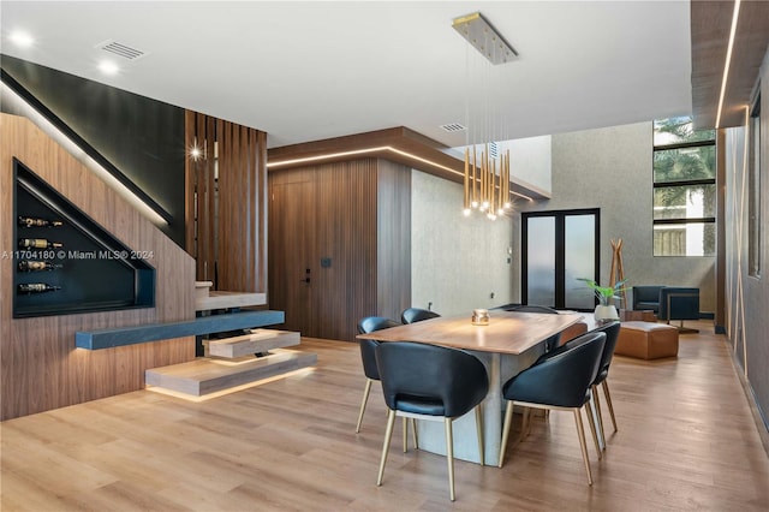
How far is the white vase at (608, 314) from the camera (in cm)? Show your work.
Edges: (594, 313), (618, 313)
Actual span ≈ 34.1 cm
Span in the image = 618 - 594 = 24 px
Focal length ≈ 500 px
Depth = focal length * actual span / span in the image = 500 * 34.1 / 24 = 710.4 cm
